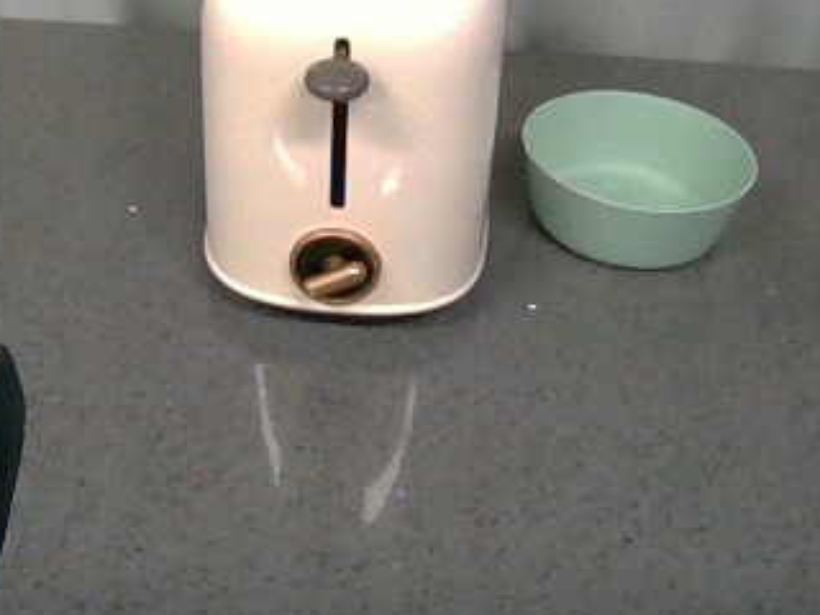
What's the spacing between the jaw tips and the toaster near (349, 67)? The Euclidean distance from the gripper fingertips to the toaster near (349, 67) is 286 mm.
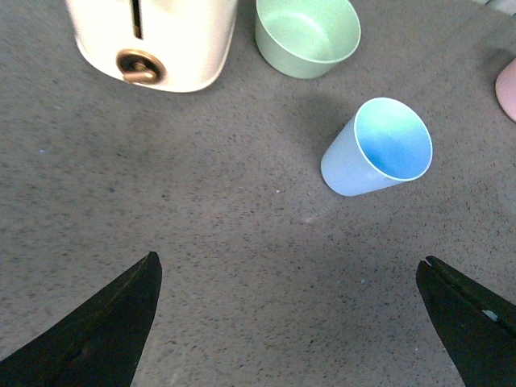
What's the spacing between the jaw tips and the green bowl near (305, 36)? The Euclidean distance from the gripper fingertips to the green bowl near (305, 36) is 361 mm.
